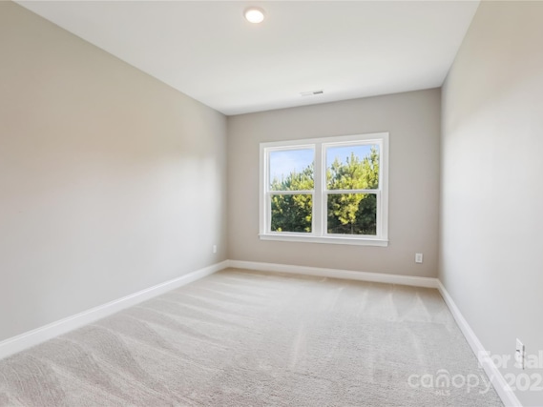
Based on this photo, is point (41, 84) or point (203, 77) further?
point (203, 77)

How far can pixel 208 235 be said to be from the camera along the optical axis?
13.9ft

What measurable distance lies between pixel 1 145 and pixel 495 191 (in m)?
3.35

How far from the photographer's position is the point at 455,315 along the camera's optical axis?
2569 mm

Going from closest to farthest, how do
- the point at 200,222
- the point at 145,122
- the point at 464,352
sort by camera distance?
1. the point at 464,352
2. the point at 145,122
3. the point at 200,222

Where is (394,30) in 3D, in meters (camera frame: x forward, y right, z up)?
(2.34, 1.05, 1.48)

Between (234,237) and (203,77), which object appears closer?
(203,77)

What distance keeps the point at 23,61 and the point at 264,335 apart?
2860 millimetres

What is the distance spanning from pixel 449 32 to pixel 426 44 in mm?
204

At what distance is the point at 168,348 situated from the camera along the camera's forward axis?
2.10m

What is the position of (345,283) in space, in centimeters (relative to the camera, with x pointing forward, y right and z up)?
(373, 102, -109)

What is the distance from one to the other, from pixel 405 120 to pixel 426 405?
325 centimetres

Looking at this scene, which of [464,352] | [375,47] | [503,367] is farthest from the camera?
[375,47]

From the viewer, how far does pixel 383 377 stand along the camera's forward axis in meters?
1.75

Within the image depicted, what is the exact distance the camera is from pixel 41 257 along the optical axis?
2.19 metres

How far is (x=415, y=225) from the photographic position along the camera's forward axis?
366 centimetres

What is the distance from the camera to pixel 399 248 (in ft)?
12.2

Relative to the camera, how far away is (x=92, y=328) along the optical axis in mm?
2413

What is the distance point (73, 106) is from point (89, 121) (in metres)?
0.17

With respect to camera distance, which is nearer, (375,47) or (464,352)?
(464,352)

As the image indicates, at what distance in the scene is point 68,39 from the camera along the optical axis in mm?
2357

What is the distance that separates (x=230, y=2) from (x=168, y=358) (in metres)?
2.63

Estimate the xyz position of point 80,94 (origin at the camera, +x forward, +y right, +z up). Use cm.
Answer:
(246, -172, 98)
